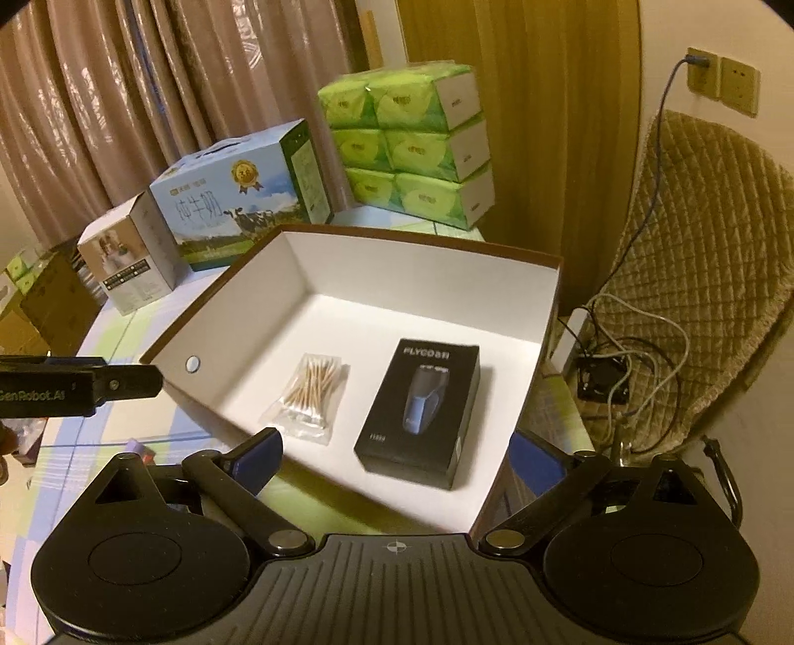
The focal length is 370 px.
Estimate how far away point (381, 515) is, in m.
0.20
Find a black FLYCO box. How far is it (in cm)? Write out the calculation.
Position in the image: (412, 437)
Edges: (375, 397), (469, 420)
Size in the image = sqrt((469 - 375)^2 + (420 - 397)^2) = 97 px
Physical size ≈ 8.2 cm
Depth = focal length * physical size / size in the image = 370 * 8.2 / 97 = 31.3 cm
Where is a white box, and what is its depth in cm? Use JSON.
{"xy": [343, 292], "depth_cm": 47.6}
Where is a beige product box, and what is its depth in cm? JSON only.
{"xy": [130, 251], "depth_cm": 51.9}
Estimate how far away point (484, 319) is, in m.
0.39
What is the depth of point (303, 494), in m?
0.32
